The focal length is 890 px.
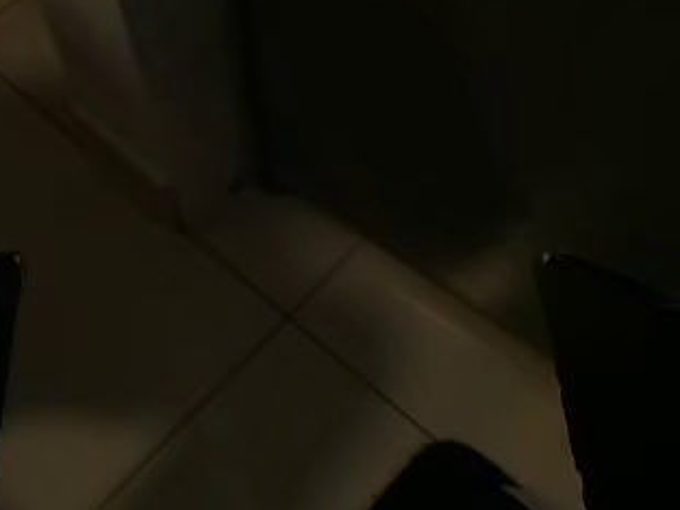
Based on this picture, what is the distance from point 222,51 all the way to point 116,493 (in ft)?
1.51

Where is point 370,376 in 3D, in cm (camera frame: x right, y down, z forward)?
(3.0, 12.7, 94.9)

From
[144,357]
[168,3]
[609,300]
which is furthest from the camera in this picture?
[144,357]

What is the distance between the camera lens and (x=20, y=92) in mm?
1121

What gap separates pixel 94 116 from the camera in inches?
37.20

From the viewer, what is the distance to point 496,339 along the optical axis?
3.150 feet

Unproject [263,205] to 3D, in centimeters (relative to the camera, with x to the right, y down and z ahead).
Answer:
(-9.1, -6.0, 104.4)

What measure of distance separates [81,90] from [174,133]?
0.13 metres

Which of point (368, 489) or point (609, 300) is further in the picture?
point (368, 489)

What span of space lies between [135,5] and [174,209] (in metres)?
0.31

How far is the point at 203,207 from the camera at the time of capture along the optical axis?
40.03 inches

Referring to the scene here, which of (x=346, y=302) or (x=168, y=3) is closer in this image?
(x=168, y=3)

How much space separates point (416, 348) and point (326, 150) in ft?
0.77

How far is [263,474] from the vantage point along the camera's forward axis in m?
0.90

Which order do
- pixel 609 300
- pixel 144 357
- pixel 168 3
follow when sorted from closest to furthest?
pixel 609 300 < pixel 168 3 < pixel 144 357

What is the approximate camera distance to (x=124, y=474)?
902mm

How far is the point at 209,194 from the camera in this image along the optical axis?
39.67 inches

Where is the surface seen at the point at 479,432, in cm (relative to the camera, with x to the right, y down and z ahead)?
(13.8, 17.8, 92.4)

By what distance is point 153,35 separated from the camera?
75.9cm

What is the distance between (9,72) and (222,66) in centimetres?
43.3

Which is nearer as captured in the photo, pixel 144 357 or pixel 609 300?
pixel 609 300

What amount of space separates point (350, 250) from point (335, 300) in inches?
2.48

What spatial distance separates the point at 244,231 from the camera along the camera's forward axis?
1027 millimetres
